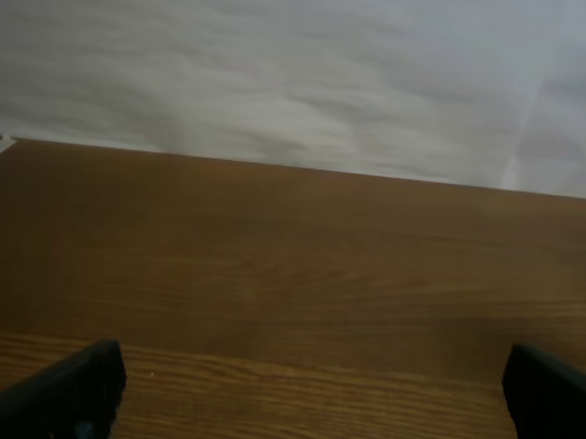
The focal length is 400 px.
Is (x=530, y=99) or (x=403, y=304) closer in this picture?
(x=403, y=304)

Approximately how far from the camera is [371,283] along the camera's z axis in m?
0.395

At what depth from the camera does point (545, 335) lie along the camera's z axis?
13.48 inches

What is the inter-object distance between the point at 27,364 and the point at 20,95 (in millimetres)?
510

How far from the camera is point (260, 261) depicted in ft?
1.367

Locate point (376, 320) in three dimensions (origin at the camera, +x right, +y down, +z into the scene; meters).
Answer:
(0.075, 0.090, 0.351)

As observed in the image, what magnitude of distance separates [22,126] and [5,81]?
0.233ft

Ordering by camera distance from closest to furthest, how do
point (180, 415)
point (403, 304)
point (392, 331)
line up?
point (180, 415) → point (392, 331) → point (403, 304)

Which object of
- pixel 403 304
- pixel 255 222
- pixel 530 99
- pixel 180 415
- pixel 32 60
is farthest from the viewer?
pixel 32 60

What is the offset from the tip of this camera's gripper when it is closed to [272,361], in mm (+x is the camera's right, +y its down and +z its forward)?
(-19, 74, 211)

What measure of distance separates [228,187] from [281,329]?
0.912 ft

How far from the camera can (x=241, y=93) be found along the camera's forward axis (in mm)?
594

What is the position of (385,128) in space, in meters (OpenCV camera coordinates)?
(0.140, -0.138, 0.594)

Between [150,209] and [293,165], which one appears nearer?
[150,209]

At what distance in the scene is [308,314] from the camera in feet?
1.158

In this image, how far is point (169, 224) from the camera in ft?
1.531

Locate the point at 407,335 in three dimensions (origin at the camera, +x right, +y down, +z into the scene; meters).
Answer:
(0.099, 0.100, 0.336)

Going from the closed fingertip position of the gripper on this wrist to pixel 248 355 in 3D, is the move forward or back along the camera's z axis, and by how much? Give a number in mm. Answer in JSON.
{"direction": "forward", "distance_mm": 215}

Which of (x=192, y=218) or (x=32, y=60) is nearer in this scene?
(x=192, y=218)

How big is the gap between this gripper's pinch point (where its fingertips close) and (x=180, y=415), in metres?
0.211

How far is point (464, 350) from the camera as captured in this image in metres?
0.324

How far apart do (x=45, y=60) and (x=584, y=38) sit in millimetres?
759

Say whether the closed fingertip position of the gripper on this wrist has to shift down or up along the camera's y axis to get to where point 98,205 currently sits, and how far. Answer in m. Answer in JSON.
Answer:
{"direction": "up", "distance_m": 0.053}

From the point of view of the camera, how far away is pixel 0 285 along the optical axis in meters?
0.365

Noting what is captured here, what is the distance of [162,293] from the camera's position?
369mm

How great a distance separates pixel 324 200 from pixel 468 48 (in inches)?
11.23

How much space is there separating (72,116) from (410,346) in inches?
24.10
